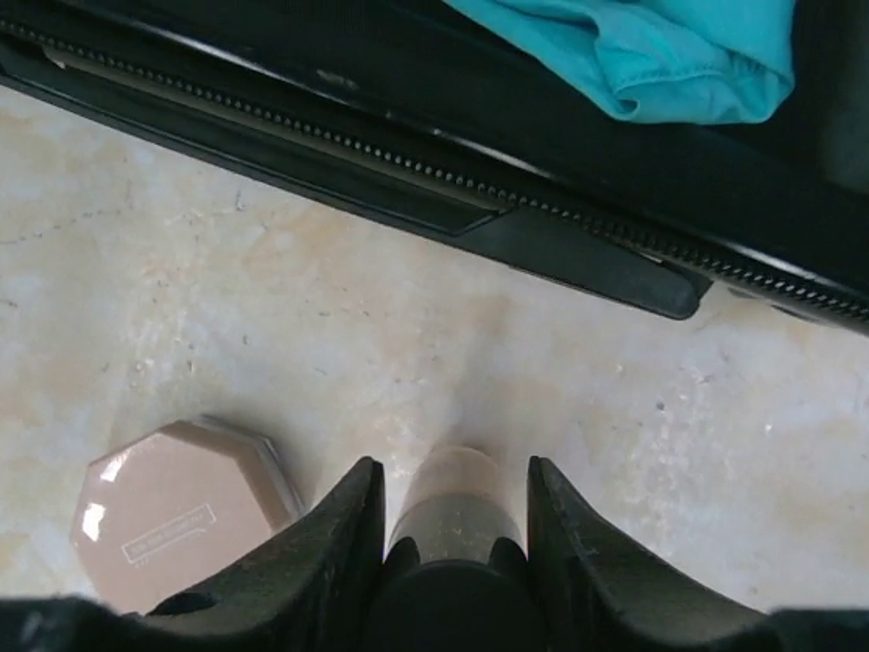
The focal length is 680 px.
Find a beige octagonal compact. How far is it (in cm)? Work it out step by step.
Pixel: (179, 506)
Edges: (79, 559), (274, 450)
Span in the image = √((274 - 79)² + (559 - 450)²) = 223 px
Physical span ≈ 6.8 cm
Distance = focal length · physical span / span in the image = 680 · 6.8 / 223 = 20.7 cm
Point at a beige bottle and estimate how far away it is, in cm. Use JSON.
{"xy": [449, 522], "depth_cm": 11.7}
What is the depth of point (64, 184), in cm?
23.0
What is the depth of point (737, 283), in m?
0.116
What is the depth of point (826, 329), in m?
0.221
